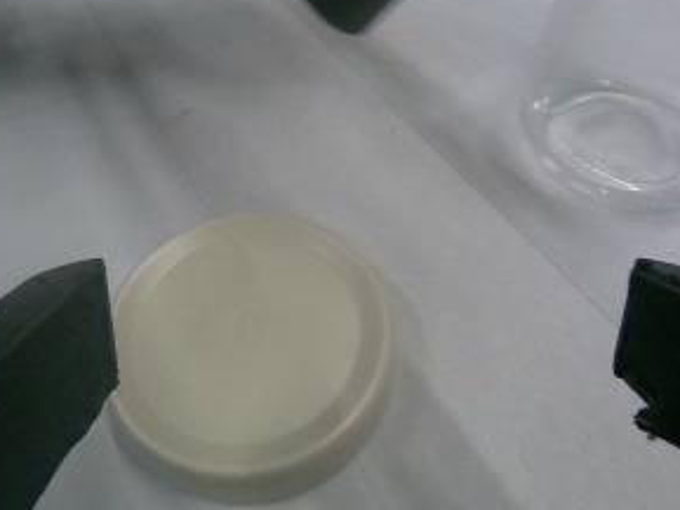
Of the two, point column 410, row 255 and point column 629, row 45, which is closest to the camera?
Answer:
point column 410, row 255
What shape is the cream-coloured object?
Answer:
It is round.
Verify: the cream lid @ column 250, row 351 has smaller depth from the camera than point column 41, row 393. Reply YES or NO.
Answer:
NO
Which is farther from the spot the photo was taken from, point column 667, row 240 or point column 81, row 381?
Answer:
point column 667, row 240
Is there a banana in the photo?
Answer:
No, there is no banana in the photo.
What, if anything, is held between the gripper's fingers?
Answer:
The gripper is not holding anything.
